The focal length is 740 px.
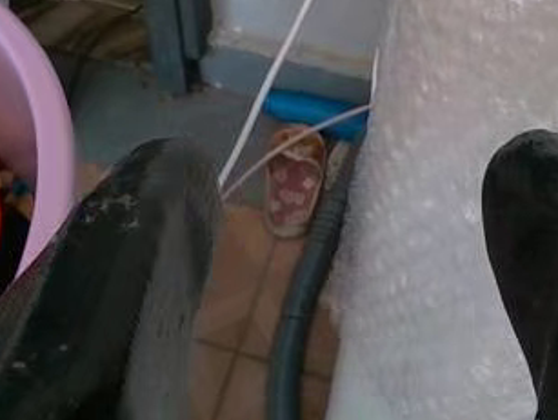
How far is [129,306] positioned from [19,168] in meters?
0.374

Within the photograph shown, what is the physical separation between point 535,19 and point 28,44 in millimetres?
234

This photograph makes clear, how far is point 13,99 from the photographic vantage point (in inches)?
14.10

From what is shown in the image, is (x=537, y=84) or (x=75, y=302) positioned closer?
(x=75, y=302)

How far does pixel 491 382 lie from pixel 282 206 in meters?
0.680

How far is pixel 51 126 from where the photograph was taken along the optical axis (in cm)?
30.1

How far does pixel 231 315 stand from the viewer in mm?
911

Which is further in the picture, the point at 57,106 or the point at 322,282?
the point at 322,282

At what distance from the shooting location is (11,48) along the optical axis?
328mm

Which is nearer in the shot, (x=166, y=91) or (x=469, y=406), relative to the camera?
(x=469, y=406)

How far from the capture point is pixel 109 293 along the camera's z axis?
2.62 inches

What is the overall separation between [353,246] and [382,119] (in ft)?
0.270

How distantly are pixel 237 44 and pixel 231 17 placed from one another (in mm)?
37

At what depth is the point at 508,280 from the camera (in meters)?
0.099

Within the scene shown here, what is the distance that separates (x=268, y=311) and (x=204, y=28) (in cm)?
37.8

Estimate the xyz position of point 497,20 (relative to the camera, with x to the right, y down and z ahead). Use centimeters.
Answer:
(5.5, -4.7, 18.1)

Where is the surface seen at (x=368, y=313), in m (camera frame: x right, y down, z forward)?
(0.038, 0.044, 0.322)

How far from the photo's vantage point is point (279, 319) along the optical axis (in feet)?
2.977

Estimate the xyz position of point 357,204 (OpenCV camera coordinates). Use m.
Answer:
(0.032, -0.002, 0.299)

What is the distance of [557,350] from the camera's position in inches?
3.21

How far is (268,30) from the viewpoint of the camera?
97.3 centimetres

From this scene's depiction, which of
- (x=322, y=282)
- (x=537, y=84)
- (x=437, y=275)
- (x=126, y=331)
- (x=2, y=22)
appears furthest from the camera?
(x=322, y=282)

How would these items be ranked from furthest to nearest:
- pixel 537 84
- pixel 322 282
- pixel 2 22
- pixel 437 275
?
1. pixel 322 282
2. pixel 2 22
3. pixel 437 275
4. pixel 537 84
